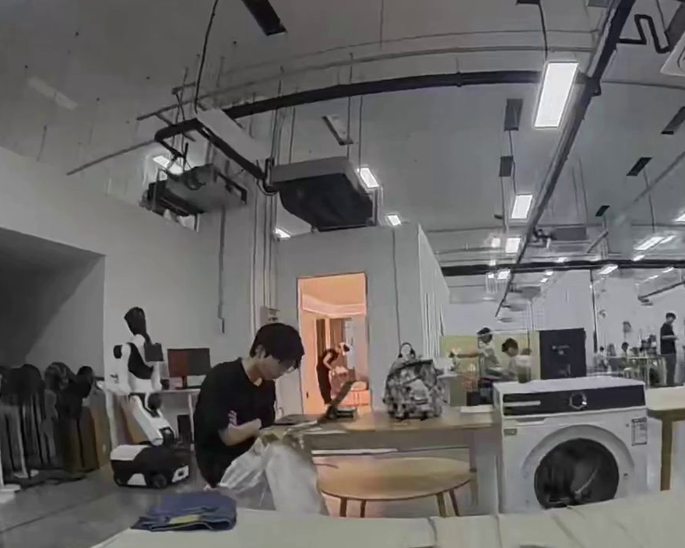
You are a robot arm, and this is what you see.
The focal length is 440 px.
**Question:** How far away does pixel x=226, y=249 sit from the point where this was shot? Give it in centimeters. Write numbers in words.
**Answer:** six hundred eighty-five centimetres

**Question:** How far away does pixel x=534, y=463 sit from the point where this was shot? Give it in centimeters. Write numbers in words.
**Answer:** one hundred forty-three centimetres

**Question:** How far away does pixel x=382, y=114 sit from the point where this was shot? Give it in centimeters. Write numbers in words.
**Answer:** seven hundred sixty-seven centimetres

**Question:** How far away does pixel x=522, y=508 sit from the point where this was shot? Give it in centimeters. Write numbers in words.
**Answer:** one hundred forty-one centimetres

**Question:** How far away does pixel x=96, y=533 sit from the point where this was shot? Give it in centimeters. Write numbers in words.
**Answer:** two hundred thirty-eight centimetres

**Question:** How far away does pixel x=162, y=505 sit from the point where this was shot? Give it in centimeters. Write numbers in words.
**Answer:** one hundred ten centimetres

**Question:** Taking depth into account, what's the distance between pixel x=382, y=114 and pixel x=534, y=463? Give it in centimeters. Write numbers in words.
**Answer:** seven hundred eighteen centimetres

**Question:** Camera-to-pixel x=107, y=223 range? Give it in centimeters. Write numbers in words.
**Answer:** five hundred six centimetres

